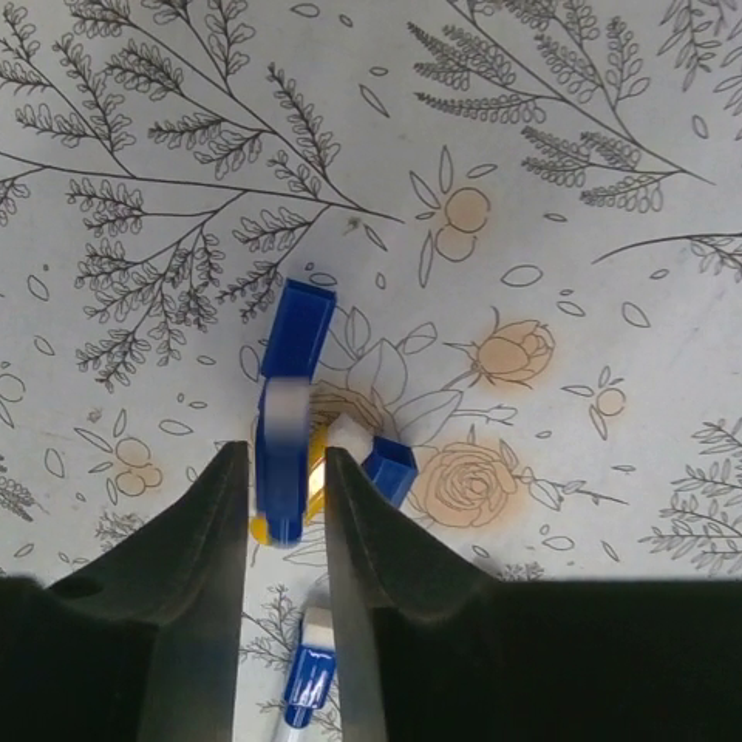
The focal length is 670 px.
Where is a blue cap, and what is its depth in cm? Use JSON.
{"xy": [390, 462], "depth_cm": 16.8}
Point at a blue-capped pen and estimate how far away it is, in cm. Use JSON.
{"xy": [313, 668], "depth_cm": 19.0}
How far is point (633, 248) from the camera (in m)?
0.159
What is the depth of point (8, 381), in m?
0.175
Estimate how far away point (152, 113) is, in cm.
15.1
